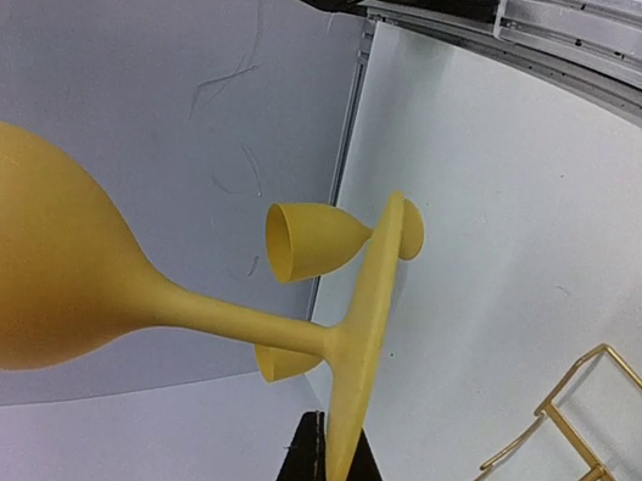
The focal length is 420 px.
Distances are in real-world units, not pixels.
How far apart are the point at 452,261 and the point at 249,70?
371 millimetres

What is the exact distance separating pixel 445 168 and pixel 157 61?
0.387 meters

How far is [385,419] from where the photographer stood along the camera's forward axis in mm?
591

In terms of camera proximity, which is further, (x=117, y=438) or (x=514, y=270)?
(x=117, y=438)

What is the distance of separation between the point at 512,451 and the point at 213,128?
0.559m

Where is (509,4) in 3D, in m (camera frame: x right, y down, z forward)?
(0.167, -0.207, 0.298)

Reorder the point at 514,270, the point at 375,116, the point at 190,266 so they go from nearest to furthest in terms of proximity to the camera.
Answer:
the point at 514,270 → the point at 375,116 → the point at 190,266

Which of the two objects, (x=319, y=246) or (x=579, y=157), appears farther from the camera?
(x=319, y=246)

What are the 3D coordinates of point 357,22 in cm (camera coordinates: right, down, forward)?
(5.3, -32.3, 55.5)

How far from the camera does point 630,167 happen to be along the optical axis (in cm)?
24.1

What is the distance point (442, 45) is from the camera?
15.73 inches

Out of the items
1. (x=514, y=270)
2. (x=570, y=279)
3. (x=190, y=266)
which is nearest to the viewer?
(x=570, y=279)

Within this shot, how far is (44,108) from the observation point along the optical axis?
1.462 feet

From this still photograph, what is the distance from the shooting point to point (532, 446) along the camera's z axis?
34.3 centimetres

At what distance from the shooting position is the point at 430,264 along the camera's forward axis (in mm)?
467

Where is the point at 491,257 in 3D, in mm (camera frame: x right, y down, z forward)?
(166, 18, 382)

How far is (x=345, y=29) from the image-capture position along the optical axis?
557 millimetres

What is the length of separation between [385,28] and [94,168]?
44.3 centimetres

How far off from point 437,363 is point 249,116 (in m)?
0.423

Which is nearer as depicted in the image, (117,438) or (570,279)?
(570,279)

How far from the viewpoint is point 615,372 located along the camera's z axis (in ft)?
0.863

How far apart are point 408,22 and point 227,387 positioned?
0.776 metres

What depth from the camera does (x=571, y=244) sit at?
0.298m
